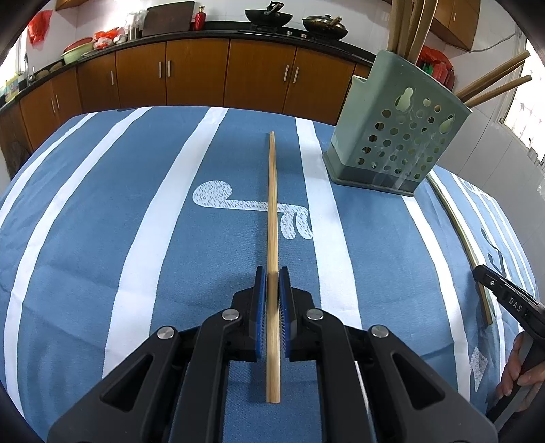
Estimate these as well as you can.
Estimate the distance from the camera to the holder located at (x=391, y=136). Use a full sentence. The holder located at (x=391, y=136) appears at a camera distance of 16.6 centimetres.
Depth comparison between pixel (x=303, y=113) and pixel (x=198, y=132): which is farther? Use a full sentence. Between pixel (x=303, y=113) and pixel (x=198, y=132), the object deeper in the scene is pixel (x=303, y=113).
How far is pixel (x=300, y=209) from me, looking through this camera? Use a full sentence. The camera is separated from pixel (x=300, y=209) by 17.8 centimetres.
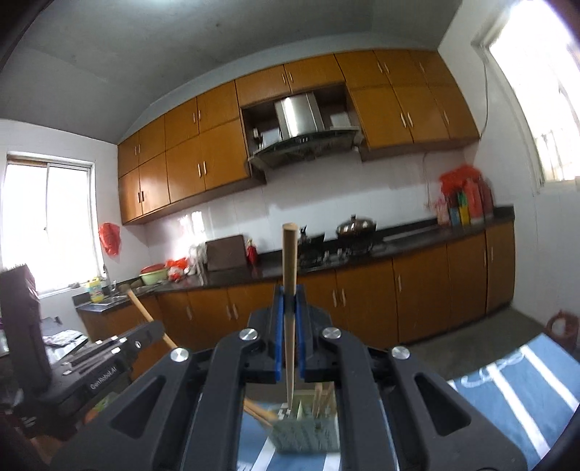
Estimate the distance from the camera to pixel (x=135, y=101). Use a full sentence. Pixel (x=135, y=101) appears at a camera distance of 159.3 centimetres.
Depth comparison between pixel (x=347, y=420) and pixel (x=142, y=336): which is farther? Use a full sentence. Between pixel (x=347, y=420) and pixel (x=142, y=336), the object deeper in the scene is pixel (x=142, y=336).
How far is the range hood located at (x=305, y=141) from me, looking through this camera? Use a full sentence. The camera is separated from the range hood located at (x=305, y=141) by 148.7 centimetres.
